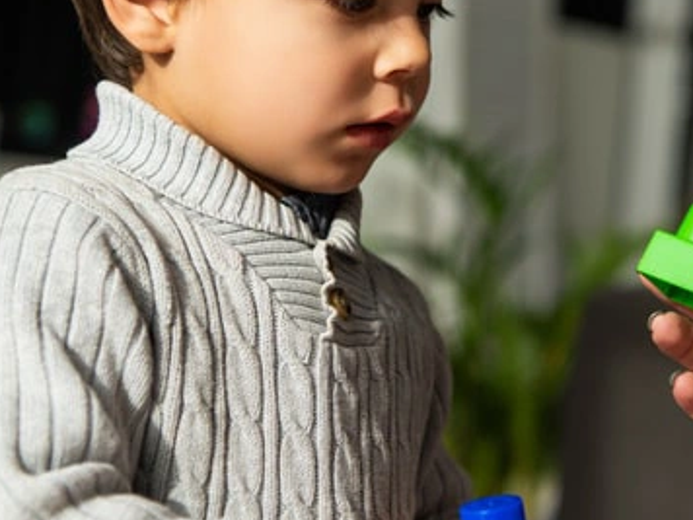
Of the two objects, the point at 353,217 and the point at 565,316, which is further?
the point at 565,316

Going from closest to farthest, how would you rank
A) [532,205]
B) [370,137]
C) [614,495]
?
[370,137] < [614,495] < [532,205]

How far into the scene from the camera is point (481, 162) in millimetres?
3483

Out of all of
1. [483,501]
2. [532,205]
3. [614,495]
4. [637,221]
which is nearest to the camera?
[483,501]

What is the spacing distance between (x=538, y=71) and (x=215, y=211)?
15.3 feet

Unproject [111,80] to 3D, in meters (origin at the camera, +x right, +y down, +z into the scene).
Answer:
(-0.14, -0.11, 0.95)

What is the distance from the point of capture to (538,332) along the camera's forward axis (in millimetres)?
3591

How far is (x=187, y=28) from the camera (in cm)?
86

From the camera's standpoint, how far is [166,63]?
0.88 m

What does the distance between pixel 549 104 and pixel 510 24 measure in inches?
21.0

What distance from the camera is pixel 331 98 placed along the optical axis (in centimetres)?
82

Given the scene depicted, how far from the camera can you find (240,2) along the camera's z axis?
825 mm

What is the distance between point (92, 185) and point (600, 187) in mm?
5651

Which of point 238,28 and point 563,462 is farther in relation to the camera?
point 563,462

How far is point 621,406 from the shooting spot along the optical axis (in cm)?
221

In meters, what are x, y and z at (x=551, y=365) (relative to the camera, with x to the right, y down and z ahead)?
(0.47, 0.24, 3.56)

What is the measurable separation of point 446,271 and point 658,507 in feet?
4.58

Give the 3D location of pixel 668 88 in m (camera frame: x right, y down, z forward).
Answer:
(1.33, -0.71, 6.40)

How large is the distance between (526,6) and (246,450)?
15.3 feet

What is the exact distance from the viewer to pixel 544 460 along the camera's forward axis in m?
3.53

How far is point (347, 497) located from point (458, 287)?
8.84 feet

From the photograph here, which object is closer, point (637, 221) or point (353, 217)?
point (353, 217)

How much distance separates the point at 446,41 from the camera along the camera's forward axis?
4.79 metres
